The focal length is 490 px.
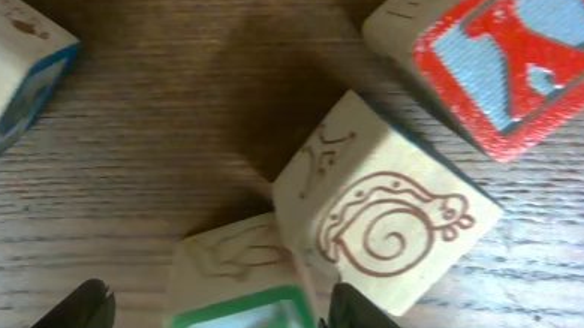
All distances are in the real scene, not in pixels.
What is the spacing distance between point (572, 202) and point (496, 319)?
0.125 feet

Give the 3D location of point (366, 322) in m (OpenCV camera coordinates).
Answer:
(0.011, 0.024, 0.080)

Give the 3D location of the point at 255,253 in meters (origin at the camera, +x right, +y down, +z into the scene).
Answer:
(-0.009, 0.020, 0.111)

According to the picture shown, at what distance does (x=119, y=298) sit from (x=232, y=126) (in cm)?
6.0

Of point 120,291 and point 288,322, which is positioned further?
point 120,291

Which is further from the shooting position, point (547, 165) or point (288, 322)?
point (547, 165)

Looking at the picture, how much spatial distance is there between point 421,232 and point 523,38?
0.039m

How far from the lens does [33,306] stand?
0.428 ft

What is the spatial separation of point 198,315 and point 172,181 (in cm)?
3.7

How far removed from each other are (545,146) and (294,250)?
7.4cm

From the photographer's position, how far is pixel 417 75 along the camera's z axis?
89 mm

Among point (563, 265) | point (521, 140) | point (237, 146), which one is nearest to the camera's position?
point (521, 140)

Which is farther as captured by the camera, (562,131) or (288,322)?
(562,131)

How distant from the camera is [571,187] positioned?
137mm

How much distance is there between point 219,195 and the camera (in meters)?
0.125

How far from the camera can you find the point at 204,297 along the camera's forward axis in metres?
0.101

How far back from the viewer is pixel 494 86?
88 millimetres

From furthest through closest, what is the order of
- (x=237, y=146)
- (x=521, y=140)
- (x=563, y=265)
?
(x=563, y=265) > (x=237, y=146) > (x=521, y=140)

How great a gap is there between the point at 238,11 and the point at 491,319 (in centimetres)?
11.0

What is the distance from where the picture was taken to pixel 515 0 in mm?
83

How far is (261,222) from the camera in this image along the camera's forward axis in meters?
0.123

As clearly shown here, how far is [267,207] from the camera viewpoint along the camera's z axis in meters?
0.127

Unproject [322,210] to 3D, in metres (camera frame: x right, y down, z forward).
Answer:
(0.005, 0.009, 0.094)
